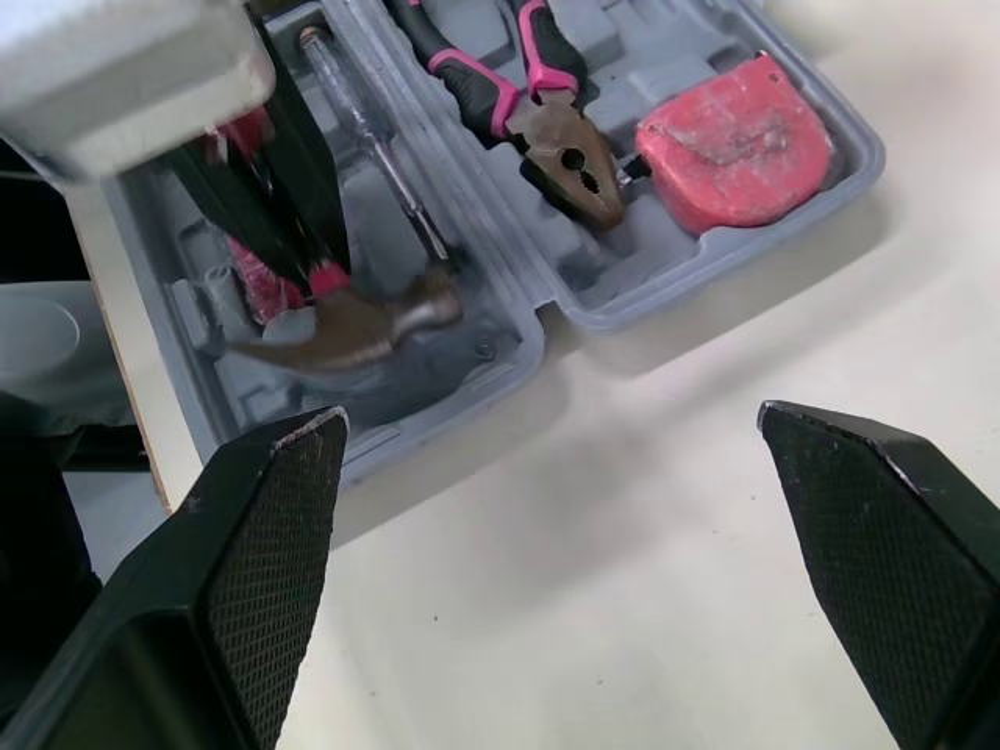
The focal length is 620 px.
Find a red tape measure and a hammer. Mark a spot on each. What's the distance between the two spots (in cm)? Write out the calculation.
Red tape measure: at (733, 139), depth: about 20.3 cm
Hammer: at (350, 322), depth: about 18.9 cm
Gap in the image plane: about 13.8 cm
Depth gap = 20.3 - 18.9 = 1.4 cm
Total distance = sqrt(gap in the image plane^2 + depth gap^2) = sqrt(13.8^2 + 1.4^2) = 13.9 cm
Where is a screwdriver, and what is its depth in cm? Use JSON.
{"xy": [374, 139], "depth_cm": 23.4}
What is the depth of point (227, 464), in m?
0.07
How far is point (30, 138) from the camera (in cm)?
8.3
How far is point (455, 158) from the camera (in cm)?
22.3
